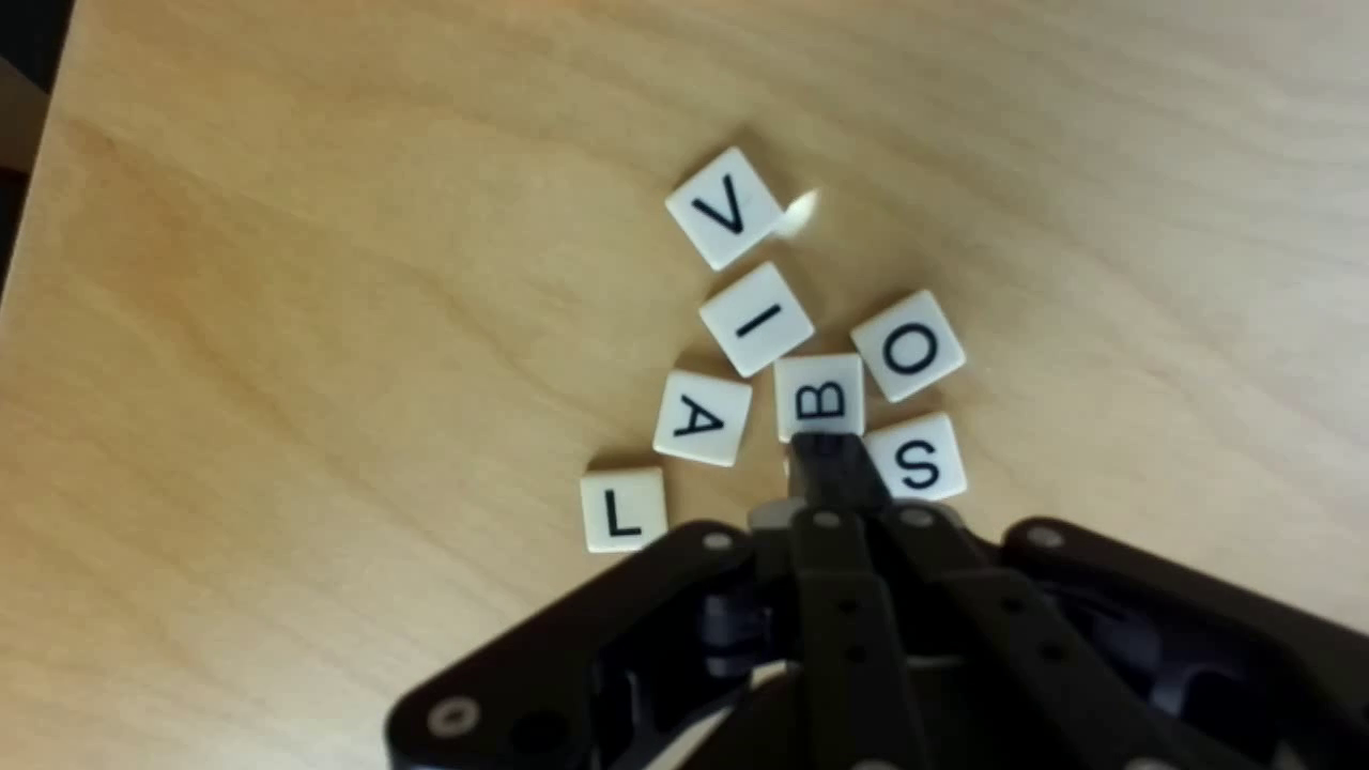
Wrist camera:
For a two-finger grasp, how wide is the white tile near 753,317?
1.9 cm
